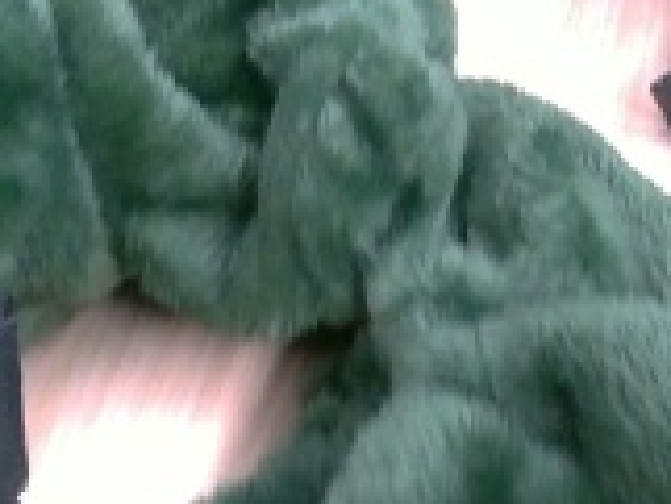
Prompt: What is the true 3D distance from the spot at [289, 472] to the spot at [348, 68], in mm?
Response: 69mm

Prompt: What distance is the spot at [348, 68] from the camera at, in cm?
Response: 15.3cm

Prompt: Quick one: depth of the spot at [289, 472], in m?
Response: 0.152m

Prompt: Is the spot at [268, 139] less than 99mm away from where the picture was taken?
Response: no

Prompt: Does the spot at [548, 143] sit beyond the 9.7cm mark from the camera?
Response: yes

